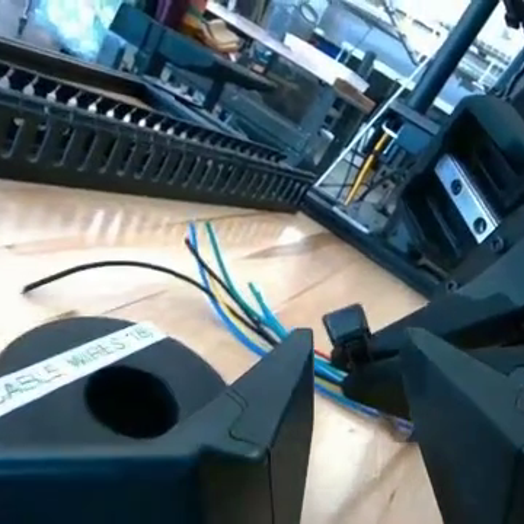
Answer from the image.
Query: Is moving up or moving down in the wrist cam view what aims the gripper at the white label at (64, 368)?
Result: Move down in the image.
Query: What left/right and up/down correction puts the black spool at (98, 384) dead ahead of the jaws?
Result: Move 7.1 centimeters left and 2.0 centimeters down to align with the black spool at (98, 384).
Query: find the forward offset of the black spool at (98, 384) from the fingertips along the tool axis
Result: The black spool at (98, 384) is 1.4 centimeters ahead.
